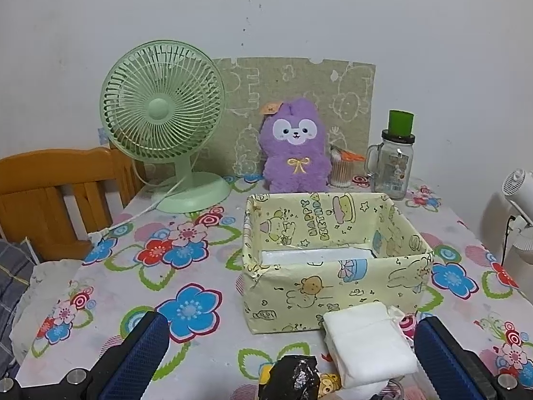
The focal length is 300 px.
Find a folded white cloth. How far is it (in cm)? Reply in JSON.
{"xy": [365, 346], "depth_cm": 24.1}
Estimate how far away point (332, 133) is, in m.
0.670
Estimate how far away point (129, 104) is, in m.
0.391
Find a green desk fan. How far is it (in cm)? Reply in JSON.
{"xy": [164, 124], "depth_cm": 41.8}
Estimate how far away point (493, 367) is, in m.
0.253
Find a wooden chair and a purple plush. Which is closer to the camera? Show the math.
Wooden chair: at (42, 194), depth ≈ 64.0 cm
Purple plush: at (294, 150), depth ≈ 56.8 cm
Comparison: 56.8 < 64.0
Answer: purple plush
